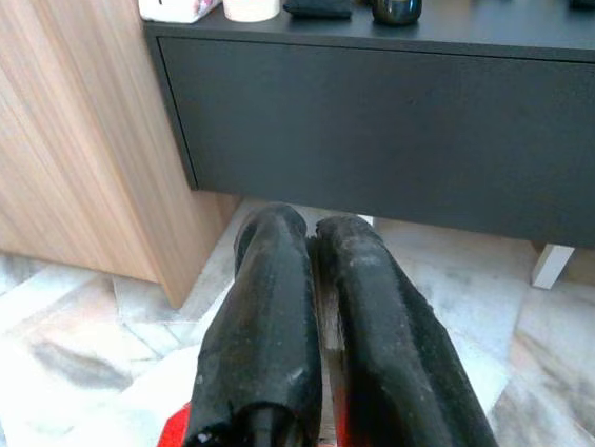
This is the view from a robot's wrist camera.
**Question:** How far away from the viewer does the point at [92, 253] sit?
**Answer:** around 0.923 m

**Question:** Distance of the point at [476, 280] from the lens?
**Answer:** around 1.002 m

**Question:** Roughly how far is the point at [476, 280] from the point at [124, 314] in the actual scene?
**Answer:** around 0.824 m

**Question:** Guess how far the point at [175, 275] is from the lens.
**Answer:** around 0.943 m

